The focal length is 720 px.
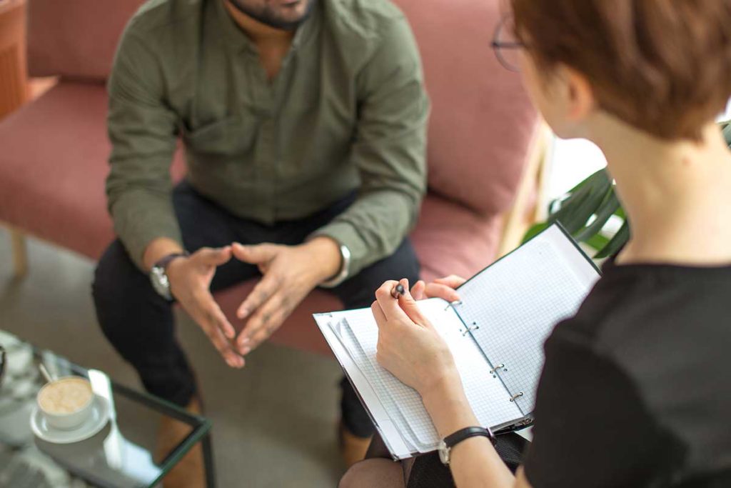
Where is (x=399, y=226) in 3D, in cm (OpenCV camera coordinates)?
(6, -3, 136)

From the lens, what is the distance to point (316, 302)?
4.61 feet

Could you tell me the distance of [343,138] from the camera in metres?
1.40

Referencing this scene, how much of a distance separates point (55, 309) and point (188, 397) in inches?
23.2

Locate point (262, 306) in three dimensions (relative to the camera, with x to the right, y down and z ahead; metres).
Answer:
(-0.18, 0.11, 1.24)

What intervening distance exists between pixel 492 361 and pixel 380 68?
0.61 metres

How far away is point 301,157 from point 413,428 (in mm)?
693

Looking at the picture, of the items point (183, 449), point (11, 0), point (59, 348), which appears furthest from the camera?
point (11, 0)

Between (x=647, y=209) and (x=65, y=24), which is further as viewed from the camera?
(x=65, y=24)

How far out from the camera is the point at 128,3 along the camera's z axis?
5.89 feet

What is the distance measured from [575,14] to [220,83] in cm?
88

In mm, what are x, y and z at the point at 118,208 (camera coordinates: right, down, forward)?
(-469, -66, 1364)

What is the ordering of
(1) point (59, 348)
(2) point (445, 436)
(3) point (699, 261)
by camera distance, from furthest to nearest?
(1) point (59, 348), (2) point (445, 436), (3) point (699, 261)

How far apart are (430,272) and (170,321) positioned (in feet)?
1.74

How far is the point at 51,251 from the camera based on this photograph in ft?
6.77

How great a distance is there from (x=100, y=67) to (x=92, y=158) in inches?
11.4

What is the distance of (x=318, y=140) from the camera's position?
138cm

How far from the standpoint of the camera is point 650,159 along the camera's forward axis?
0.66 m

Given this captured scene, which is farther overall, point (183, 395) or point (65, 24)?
point (65, 24)

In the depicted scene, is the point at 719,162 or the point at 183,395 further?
the point at 183,395

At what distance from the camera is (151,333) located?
4.62 ft

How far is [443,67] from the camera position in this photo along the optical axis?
1579 mm

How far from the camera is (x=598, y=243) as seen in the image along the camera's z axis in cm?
131
